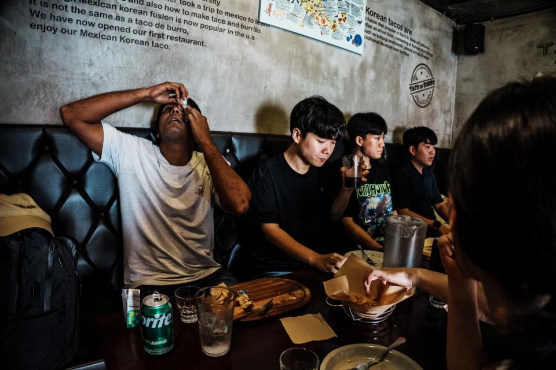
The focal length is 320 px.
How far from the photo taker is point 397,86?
3.47m

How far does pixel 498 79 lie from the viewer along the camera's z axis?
12.7ft

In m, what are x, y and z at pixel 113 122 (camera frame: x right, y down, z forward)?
(-0.94, -0.36, 1.86)

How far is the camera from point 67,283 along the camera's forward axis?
1118 millimetres

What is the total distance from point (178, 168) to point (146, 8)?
938 mm

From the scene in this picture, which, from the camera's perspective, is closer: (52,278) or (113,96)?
(52,278)

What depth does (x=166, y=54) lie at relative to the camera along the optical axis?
1.96 metres

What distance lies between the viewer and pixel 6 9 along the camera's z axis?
152 centimetres

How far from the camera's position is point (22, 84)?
1601 millimetres

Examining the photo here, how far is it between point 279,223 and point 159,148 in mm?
792

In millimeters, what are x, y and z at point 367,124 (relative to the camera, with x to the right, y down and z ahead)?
(690, -467, 2506)

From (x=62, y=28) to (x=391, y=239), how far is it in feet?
6.09

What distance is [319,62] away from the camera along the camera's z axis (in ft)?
8.93

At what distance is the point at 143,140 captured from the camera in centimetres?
176

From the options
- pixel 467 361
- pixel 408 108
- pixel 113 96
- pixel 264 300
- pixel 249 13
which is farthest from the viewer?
pixel 408 108

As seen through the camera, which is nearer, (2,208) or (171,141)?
(2,208)

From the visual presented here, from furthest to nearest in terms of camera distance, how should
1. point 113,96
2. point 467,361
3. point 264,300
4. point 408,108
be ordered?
1. point 408,108
2. point 113,96
3. point 264,300
4. point 467,361

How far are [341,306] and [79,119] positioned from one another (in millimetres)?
1475

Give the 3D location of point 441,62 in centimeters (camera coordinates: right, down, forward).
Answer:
(199, -151, 397)

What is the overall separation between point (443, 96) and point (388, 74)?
1.20 meters

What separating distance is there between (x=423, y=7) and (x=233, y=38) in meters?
2.58

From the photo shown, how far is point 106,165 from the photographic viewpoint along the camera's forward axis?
66.2 inches

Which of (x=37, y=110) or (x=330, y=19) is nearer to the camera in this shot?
(x=37, y=110)
